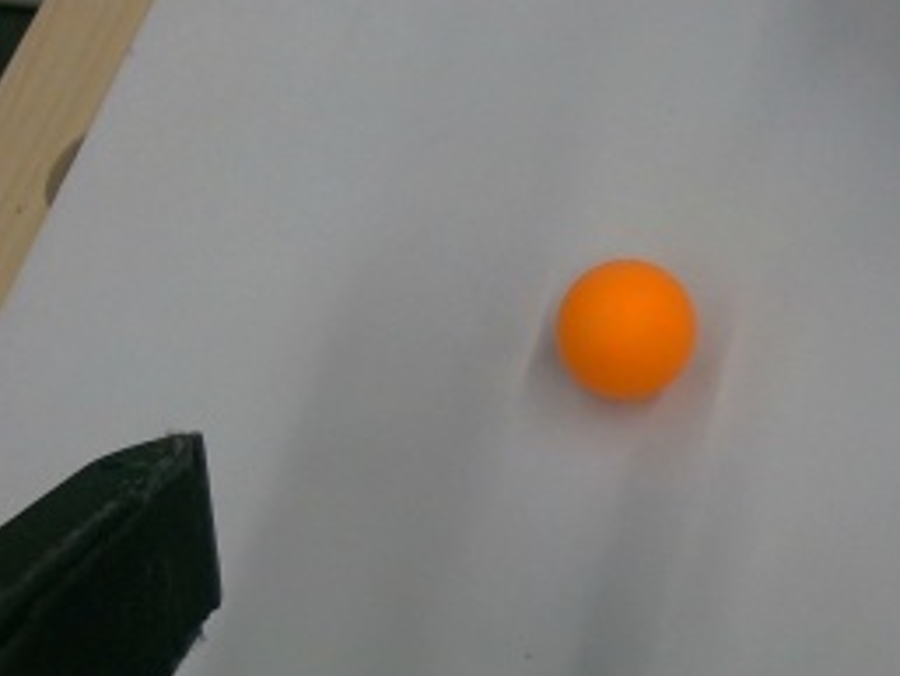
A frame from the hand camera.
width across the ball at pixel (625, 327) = 4.0 centimeters
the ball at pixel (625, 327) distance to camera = 20.9 centimeters
